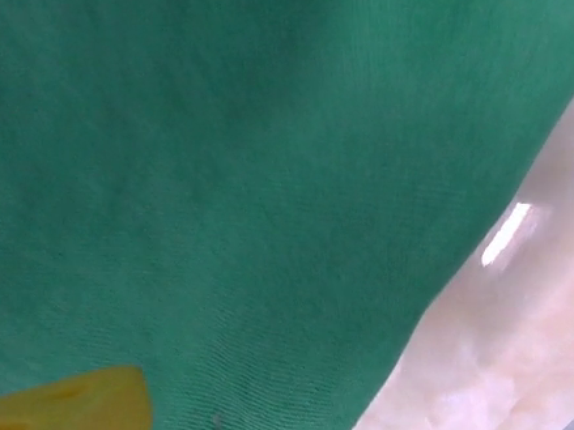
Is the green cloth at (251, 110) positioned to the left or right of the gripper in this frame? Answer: left
